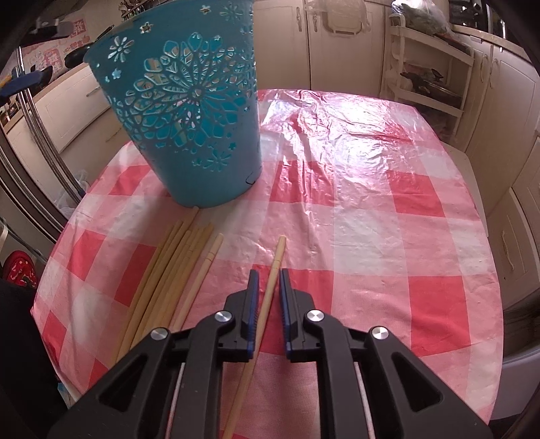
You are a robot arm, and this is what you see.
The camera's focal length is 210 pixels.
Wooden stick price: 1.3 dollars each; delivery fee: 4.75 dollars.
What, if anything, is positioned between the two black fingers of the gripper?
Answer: A thin wooden stick
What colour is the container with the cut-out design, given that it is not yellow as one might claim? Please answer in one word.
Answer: Blue
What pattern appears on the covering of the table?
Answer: Red and white checks
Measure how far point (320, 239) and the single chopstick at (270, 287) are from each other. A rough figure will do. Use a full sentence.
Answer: The 3D distance between point (320, 239) and the single chopstick at (270, 287) comes to 2 inches.
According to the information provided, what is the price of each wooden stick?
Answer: Each wooden stick costs 1.3 dollars.
